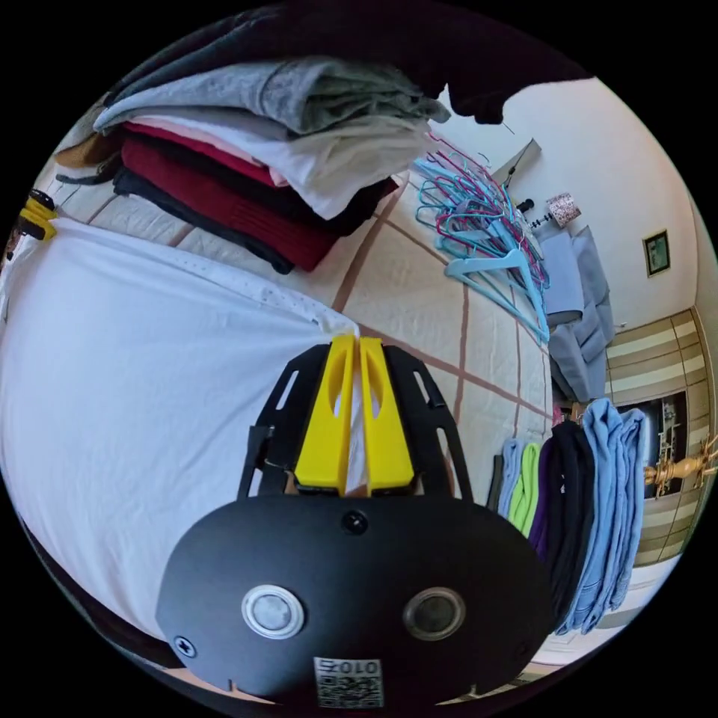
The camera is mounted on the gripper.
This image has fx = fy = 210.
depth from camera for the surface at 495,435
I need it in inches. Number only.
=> 10.4
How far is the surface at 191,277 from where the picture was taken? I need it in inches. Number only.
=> 5.4
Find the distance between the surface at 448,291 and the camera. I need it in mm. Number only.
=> 279
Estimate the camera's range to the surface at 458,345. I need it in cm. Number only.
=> 26.1
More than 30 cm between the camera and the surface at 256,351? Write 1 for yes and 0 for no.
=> 0
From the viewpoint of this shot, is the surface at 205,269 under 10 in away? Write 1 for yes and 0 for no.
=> 1
